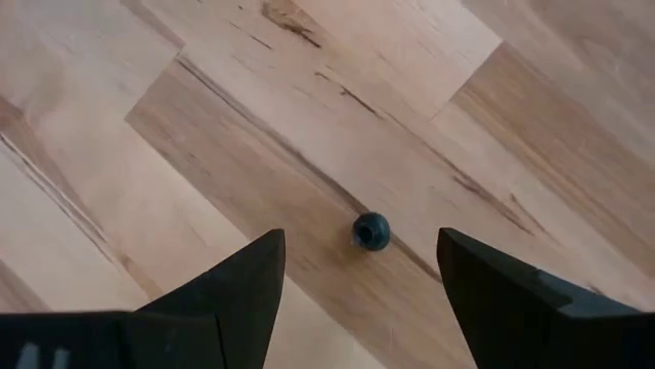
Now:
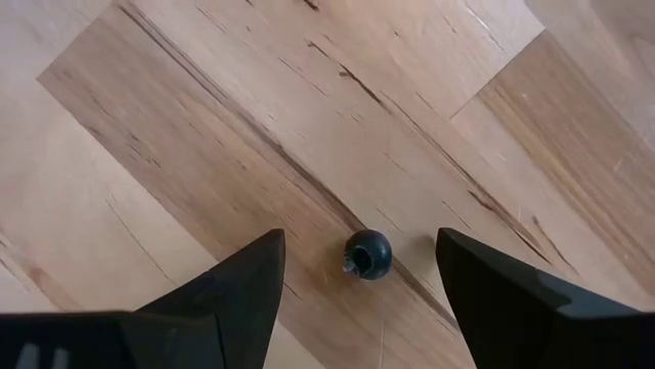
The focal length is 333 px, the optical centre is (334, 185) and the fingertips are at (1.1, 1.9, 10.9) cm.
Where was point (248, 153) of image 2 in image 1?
[275, 160]
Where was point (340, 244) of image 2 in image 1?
[349, 225]
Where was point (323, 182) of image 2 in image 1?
[333, 178]
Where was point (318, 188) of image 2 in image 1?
[330, 183]
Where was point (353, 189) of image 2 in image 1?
[357, 181]
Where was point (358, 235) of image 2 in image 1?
[362, 217]
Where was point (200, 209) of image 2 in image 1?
[241, 206]
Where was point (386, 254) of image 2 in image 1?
[385, 230]
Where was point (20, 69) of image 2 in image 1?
[114, 113]
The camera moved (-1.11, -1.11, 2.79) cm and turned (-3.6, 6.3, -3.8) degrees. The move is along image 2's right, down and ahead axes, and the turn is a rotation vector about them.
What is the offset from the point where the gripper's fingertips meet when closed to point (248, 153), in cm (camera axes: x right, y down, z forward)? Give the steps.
Match in image 1: (275, 160)
Lens distortion: small
Without the rotation = (275, 160) rotated by (3.6, -6.3, 3.8) degrees = (238, 133)
Disparity in y = 133 - 153 = -20 px
Pixels from centre = 133 - 185 = -52 px
Depth = (focal length × move down - pixels from centre × move ahead) / disparity = (333 × (-1.11) - (-52) × 2.79) / (-20) = (-369.63 - (-145.08)) / (-20) = -224.55 / (-20) = 11.2 cm
Right of the camera = (x - centre x) × depth / focal length = (248 - 334) × 11.2 / 333 = -2.9 cm
Down from the camera = (y - centre y) × depth / focal length = (153 - 185) × 11.2 / 333 = -1.1 cm
Offset = (right, down, depth) - fingertips = (-2.9, -1.1, 11.2) - (1.1, 1.9, 10.9) = (-4.0, -3.0, 0.3) cm
Would the fingertips close on that exact spot? no
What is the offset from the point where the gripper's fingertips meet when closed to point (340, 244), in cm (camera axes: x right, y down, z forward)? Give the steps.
Match in image 1: (349, 225)
Lens distortion: small
Without the rotation = (349, 225) rotated by (3.6, -6.3, 3.8) degrees = (310, 204)
Disparity in y = 204 - 244 = -40 px
Pixels from centre = 204 - 185 = 19 px
Depth = (focal length × move down - pixels from centre × move ahead) / disparity = (333 × (-1.11) - 19 × 2.79) / (-40) = (-369.63 - 53.01) / (-40) = -422.64 / (-40) = 10.6 cm
Right of the camera = (x - centre x) × depth / focal length = (340 - 334) × 10.6 / 333 = 0.2 cm
Down from the camera = (y - centre y) × depth / focal length = (244 - 185) × 10.6 / 333 = 1.9 cm
Offset = (right, down, depth) - fingertips = (0.2, 1.9, 10.6) - (1.1, 1.9, 10.9) = (-0.9, 0.0, -0.3) cm
Would the fingertips close on that exact spot? yes
